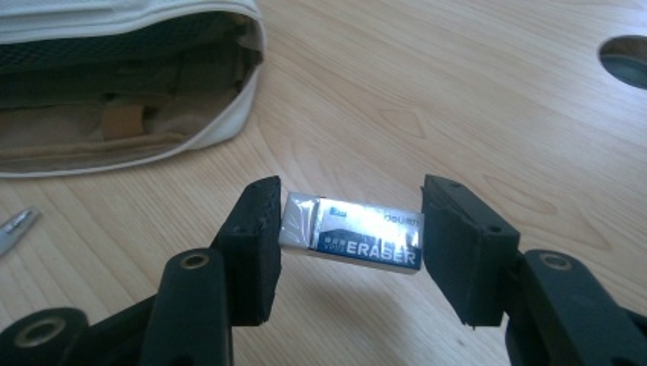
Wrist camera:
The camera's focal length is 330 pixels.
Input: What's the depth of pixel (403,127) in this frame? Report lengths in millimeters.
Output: roughly 191 mm
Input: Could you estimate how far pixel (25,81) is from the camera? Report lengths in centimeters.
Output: roughly 21.4 cm
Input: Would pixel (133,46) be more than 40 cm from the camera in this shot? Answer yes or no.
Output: no
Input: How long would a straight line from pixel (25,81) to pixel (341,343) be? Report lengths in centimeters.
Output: roughly 25.3 cm
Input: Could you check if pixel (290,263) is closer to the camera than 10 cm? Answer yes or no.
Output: no
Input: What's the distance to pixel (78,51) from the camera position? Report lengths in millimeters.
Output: roughly 170 mm
